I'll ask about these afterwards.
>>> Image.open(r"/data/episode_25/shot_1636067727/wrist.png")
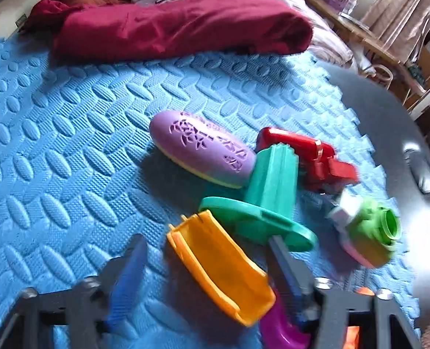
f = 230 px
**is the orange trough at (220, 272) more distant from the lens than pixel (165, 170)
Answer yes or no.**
no

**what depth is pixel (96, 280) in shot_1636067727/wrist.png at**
71 mm

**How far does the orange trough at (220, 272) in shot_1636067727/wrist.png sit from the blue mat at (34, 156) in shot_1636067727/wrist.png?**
151 mm

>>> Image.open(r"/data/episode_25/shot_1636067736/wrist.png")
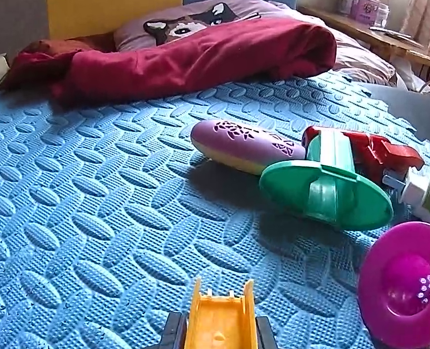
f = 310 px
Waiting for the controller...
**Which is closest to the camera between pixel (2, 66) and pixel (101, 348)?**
pixel (101, 348)

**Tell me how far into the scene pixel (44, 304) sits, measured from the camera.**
122 mm

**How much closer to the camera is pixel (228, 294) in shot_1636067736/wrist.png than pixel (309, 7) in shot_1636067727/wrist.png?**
618 mm

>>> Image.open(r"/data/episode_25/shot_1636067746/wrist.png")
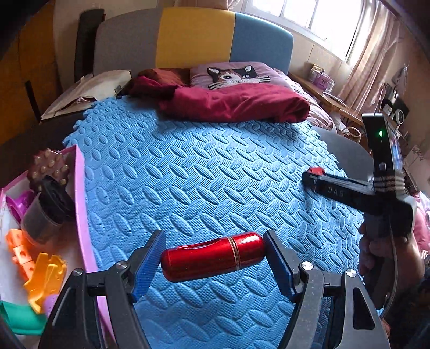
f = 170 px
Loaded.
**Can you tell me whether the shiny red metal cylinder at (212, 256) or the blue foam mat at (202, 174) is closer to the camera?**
the shiny red metal cylinder

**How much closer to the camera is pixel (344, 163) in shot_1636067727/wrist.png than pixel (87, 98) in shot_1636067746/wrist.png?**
169 mm

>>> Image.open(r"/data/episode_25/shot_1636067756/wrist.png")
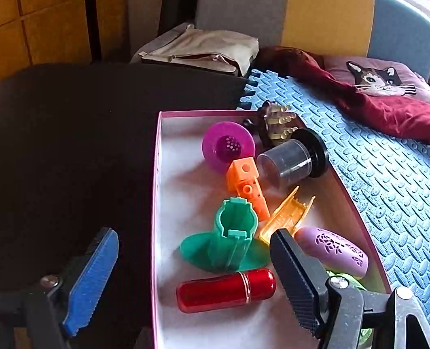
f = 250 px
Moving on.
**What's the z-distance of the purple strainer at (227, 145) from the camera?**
266 mm

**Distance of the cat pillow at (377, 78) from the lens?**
695 mm

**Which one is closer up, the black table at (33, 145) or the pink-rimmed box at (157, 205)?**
the pink-rimmed box

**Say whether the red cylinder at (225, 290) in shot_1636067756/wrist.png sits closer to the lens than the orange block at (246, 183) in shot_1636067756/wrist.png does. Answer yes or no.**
yes

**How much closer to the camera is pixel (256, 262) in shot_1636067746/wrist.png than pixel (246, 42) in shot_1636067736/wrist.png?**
202 mm

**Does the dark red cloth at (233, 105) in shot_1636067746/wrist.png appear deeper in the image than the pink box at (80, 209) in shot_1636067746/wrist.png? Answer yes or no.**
yes

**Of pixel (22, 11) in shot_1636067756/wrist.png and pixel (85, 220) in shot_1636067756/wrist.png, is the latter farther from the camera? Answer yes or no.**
no

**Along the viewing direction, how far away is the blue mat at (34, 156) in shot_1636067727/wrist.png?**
127 mm

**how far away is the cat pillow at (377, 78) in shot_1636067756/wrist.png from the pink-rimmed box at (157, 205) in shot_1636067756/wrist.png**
875 mm

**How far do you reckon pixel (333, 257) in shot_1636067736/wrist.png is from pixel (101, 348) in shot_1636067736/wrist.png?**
126 mm

